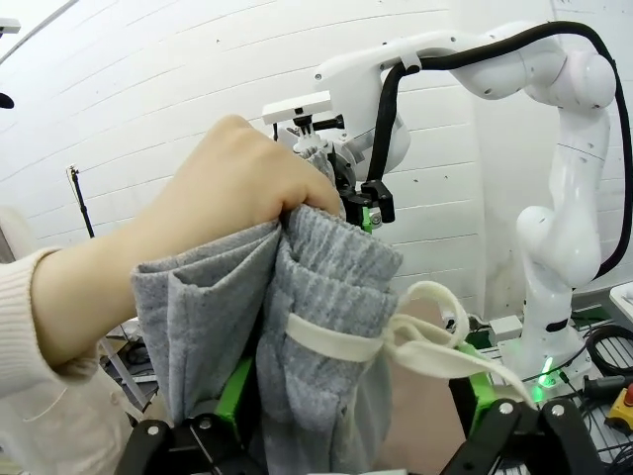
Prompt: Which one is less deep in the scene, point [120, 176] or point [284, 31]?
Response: That's point [284, 31].

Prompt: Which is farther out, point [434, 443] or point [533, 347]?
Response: Point [533, 347] sits farther back.

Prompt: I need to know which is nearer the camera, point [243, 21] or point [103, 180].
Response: Point [243, 21], it seems.

